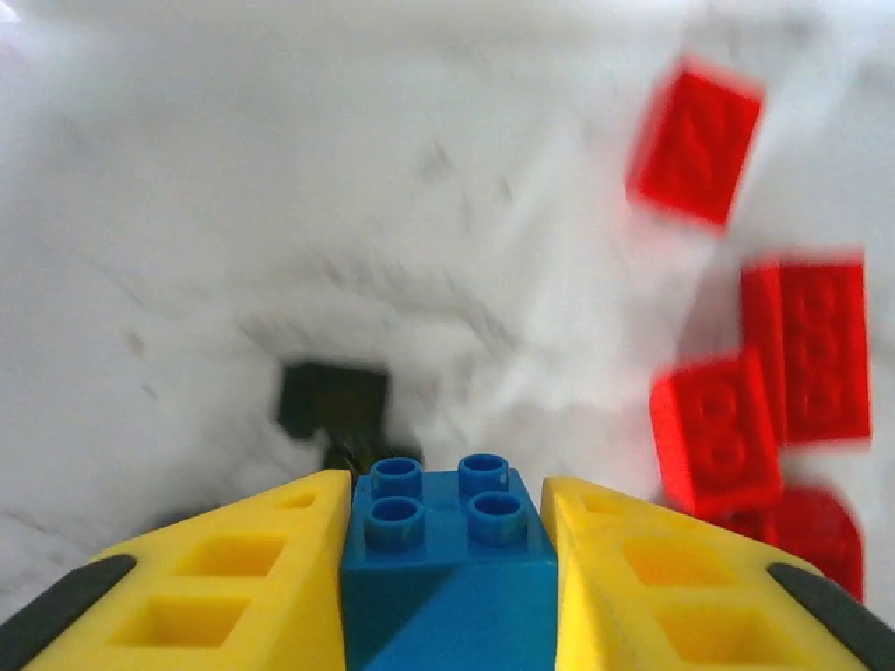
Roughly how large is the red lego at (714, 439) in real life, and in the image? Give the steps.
Physical size ≈ 4.8 cm
Edges: (700, 365), (728, 511)
Apparent size = √((728 − 700)² + (511 − 365)²) = 149 px
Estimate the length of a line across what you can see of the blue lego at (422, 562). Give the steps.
Physical size ≈ 3.0 cm
Edges: (341, 562), (557, 562)
Apparent size = 557 − 341 = 216 px
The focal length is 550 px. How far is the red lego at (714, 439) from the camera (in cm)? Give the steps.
Depth = focal length × physical size / apparent size = 550 × 4.8 / 149 = 17.7 cm
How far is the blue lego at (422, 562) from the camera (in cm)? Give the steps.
Depth = focal length × physical size / apparent size = 550 × 3.0 / 216 = 7.6 cm
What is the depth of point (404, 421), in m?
0.188
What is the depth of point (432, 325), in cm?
18.9
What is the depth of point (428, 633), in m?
0.077
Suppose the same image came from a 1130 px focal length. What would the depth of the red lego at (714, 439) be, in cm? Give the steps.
Depth = focal length × physical size / apparent size = 1130 × 4.8 / 149 = 36.4 cm
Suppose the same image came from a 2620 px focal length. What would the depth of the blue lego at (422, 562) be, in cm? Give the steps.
Depth = focal length × physical size / apparent size = 2620 × 3.0 / 216 = 36.4 cm
